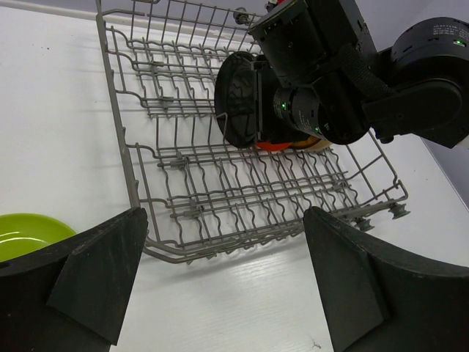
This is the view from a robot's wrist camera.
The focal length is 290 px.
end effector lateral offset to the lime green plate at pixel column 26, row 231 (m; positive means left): +0.232
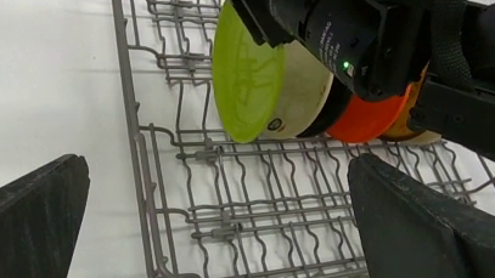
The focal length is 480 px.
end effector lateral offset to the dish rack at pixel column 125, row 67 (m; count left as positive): +0.094
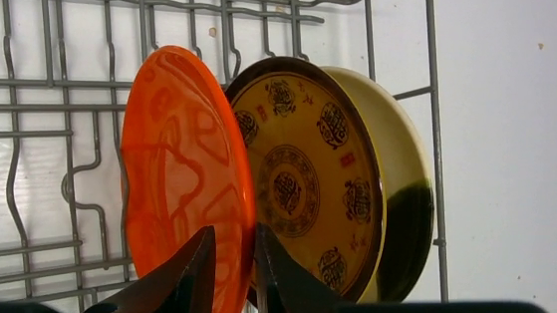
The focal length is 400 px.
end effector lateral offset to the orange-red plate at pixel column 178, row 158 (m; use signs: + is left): +0.027
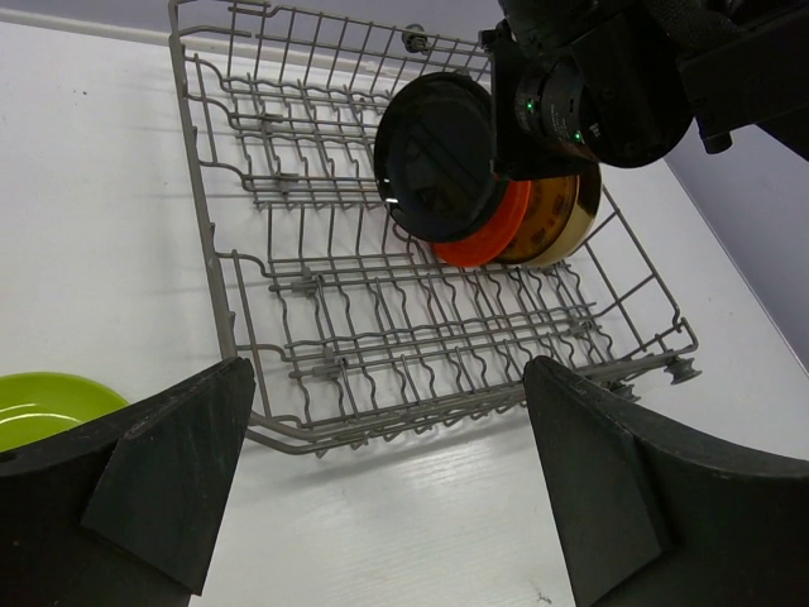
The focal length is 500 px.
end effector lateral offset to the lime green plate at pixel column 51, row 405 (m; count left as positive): +0.232
